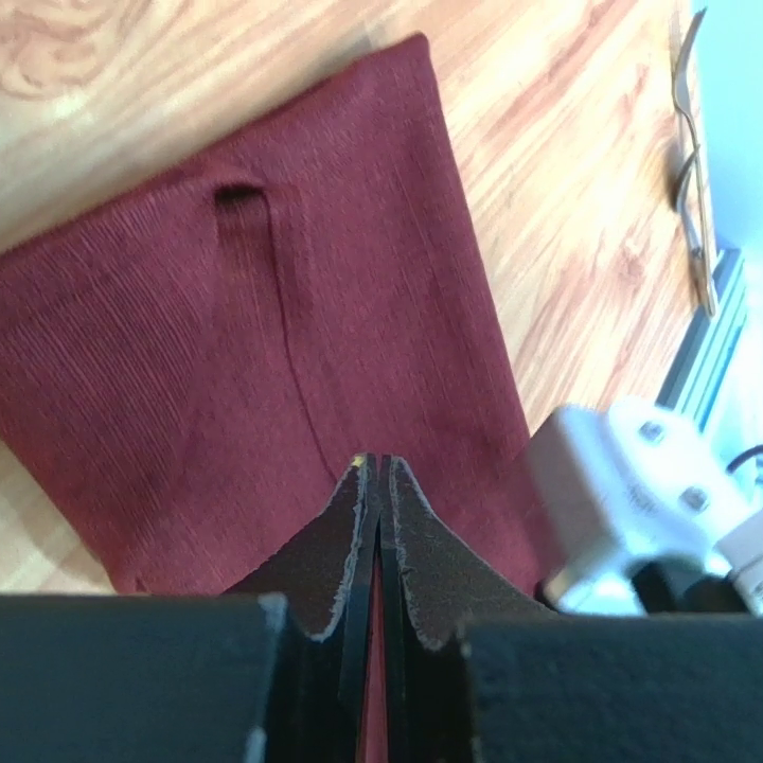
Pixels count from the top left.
- How far sideways must you move the gripper to be aligned with the red cloth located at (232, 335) in mm?
= left by 40
- Along the direction of approach, how far does the red cloth lie ahead of the tips in mm? Digits only.
= 48
